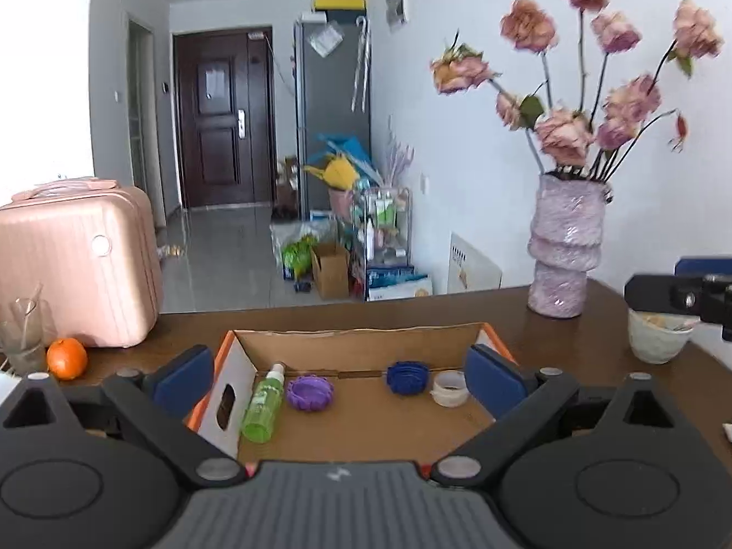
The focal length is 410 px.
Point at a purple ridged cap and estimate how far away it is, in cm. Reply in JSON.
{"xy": [311, 391], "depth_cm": 46.0}
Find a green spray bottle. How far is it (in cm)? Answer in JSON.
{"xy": [263, 403], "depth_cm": 42.3}
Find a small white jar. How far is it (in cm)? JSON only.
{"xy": [448, 387], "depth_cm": 45.4}
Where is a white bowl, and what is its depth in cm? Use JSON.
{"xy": [656, 334], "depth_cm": 44.9}
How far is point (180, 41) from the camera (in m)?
4.113
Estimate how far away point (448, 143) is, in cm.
165.7
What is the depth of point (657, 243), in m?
0.607
